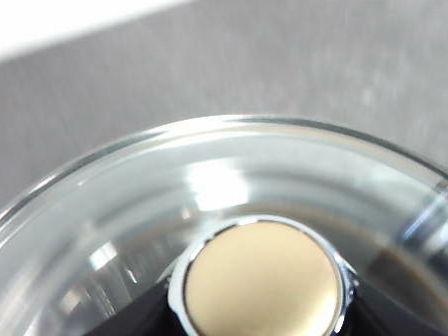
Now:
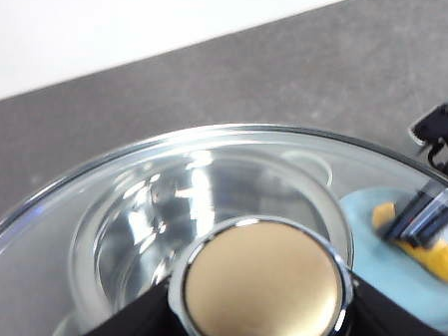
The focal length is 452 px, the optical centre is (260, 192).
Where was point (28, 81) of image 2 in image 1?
out of view
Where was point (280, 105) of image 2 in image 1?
[315, 85]
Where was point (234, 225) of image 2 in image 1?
moved
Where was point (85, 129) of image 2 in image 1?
[32, 132]
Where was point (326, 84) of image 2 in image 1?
[376, 51]
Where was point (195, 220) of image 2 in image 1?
out of view
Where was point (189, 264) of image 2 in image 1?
moved
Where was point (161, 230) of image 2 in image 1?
out of view
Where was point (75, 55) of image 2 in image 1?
[17, 22]
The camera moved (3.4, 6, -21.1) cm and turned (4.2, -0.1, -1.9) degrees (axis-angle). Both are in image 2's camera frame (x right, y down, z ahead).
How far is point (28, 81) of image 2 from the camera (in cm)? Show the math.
Match in image 1: out of view, so can't triangulate
Depth: about 72.3 cm
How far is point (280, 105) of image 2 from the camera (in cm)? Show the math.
Match in image 1: (315, 85)
Lens distortion: small
With the camera's turn undone = (315, 85) rotated by (-4.2, 0.1, 1.9) degrees = (318, 121)
Shift in x = 318 - 280 = 38 px
Pixels from centre = 318 - 260 = 58 px
Depth = (focal length * move right - pixels from centre * move ahead) / shift = (452 * 3.4 - 58 * (-21.1)) / 38 = (1536.8 - (-1223.8)) / 38 = 2760.6 / 38 = 72.6 cm
